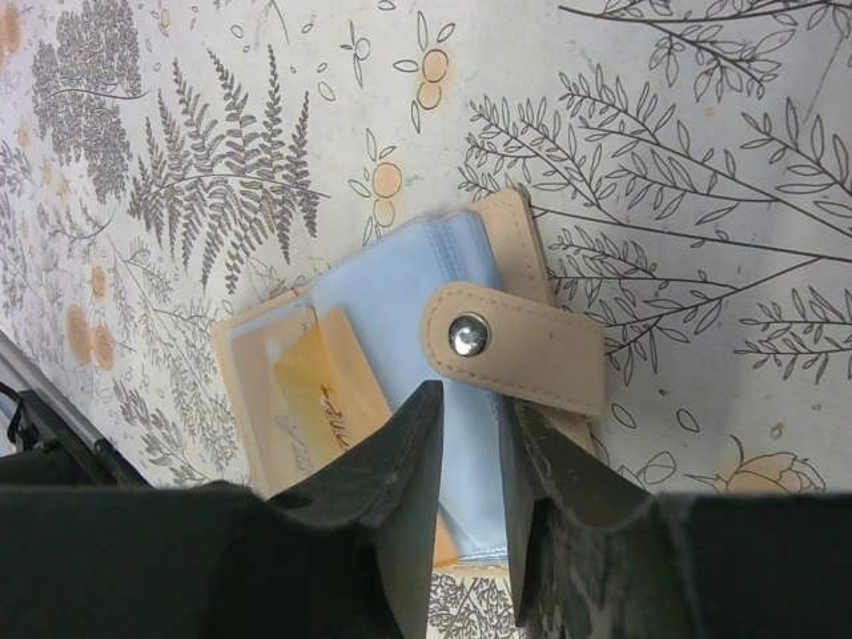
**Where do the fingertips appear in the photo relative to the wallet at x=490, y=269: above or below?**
below

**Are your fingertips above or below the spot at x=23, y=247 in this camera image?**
below

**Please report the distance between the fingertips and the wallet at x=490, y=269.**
0.034 m

